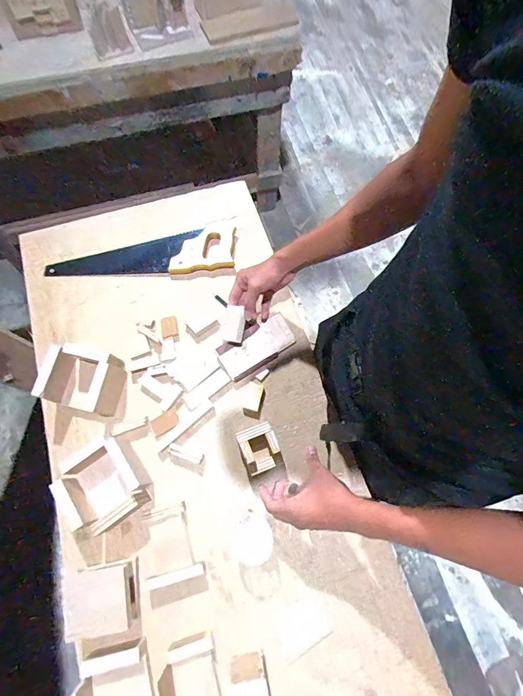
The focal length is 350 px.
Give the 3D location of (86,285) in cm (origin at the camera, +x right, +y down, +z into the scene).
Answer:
(-36.5, -13.0, 72.6)

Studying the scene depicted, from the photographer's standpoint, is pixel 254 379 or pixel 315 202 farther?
pixel 315 202

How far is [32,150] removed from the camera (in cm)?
108.7

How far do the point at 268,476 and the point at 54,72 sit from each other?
1.191 metres

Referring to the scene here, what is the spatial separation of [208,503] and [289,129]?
75.48 inches

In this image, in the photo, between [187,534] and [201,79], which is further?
[201,79]

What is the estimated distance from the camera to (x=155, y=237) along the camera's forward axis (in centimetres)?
76.7

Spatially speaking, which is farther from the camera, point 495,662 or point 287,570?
point 495,662

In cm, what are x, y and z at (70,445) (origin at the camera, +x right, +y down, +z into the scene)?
(-34.2, 17.5, 62.5)

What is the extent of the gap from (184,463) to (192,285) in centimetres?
36.1

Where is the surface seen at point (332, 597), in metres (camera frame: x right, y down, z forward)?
(0.115, 0.406, 0.566)

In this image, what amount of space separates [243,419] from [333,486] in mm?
217

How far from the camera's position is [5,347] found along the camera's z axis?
0.980 metres

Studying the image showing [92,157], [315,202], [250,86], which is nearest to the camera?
[250,86]

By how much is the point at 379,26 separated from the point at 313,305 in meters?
1.800

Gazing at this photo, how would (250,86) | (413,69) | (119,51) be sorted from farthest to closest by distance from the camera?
(413,69) > (250,86) > (119,51)

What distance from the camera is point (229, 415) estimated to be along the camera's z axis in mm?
656

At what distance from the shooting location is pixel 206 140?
1.281m

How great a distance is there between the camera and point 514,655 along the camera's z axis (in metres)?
1.147

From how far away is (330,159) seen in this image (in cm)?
179.9

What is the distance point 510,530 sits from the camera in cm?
35.5

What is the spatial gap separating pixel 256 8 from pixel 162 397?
4.090 feet

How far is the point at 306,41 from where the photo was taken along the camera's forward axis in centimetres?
191.7
